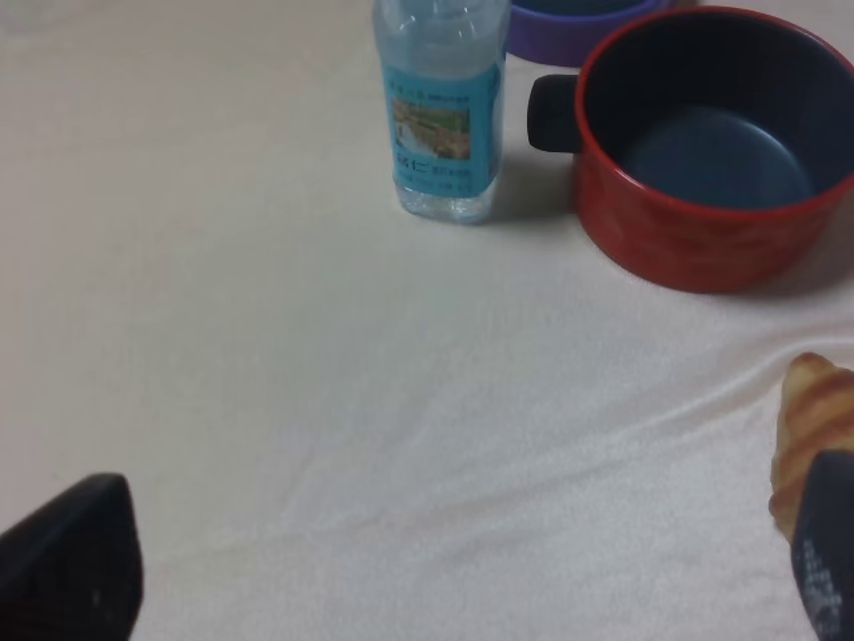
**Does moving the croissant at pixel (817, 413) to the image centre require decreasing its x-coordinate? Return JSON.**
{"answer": "yes"}

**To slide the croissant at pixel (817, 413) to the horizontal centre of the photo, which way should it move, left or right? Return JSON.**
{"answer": "left"}

